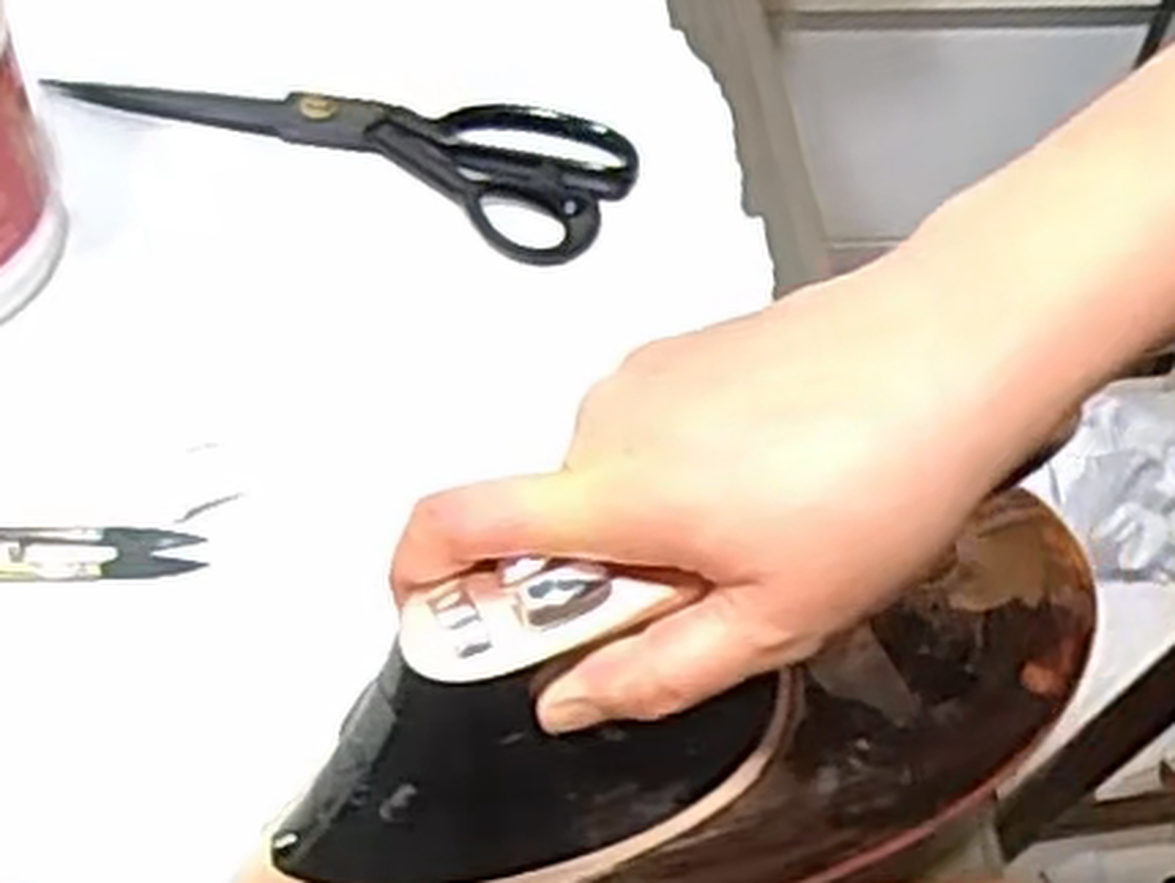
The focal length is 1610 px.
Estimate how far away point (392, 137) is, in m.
0.71
